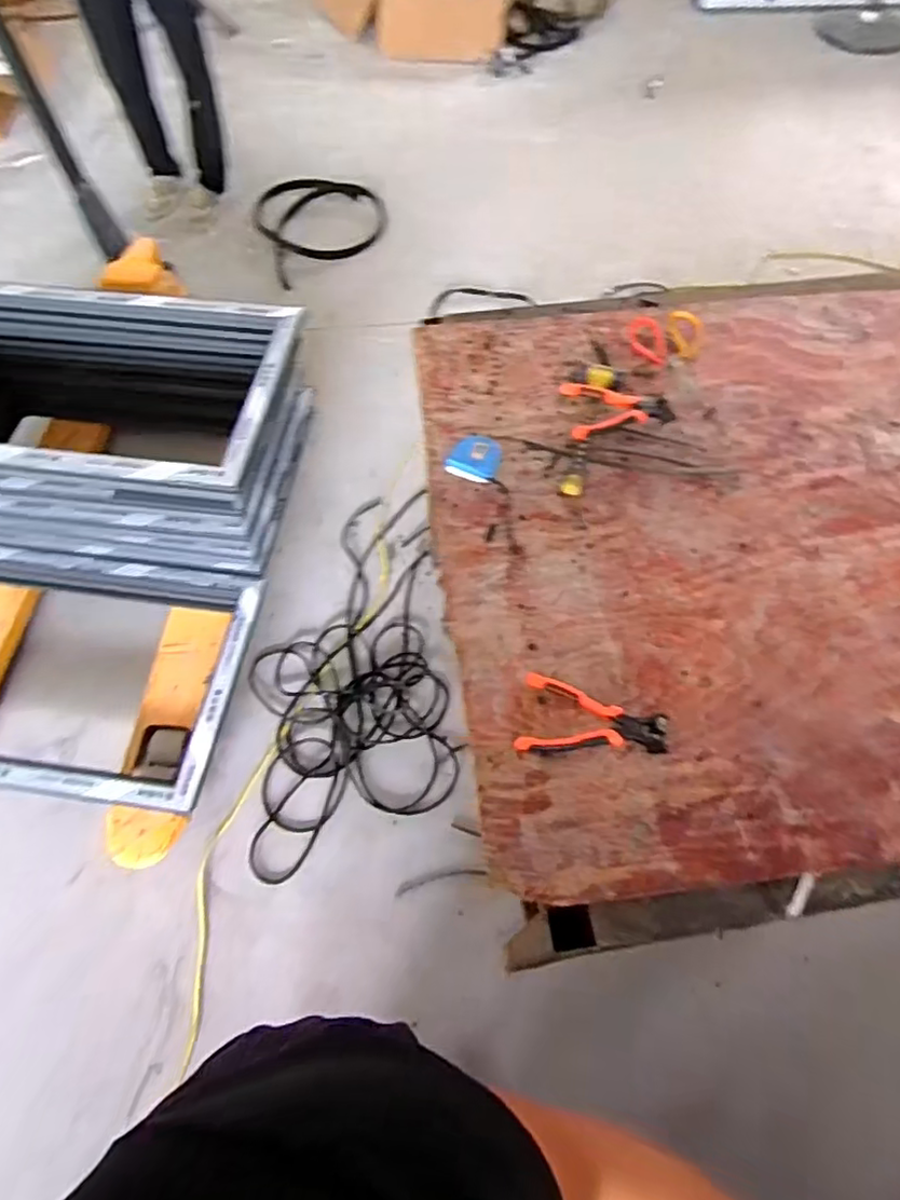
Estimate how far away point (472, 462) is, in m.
0.983
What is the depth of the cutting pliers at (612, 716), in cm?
78.8
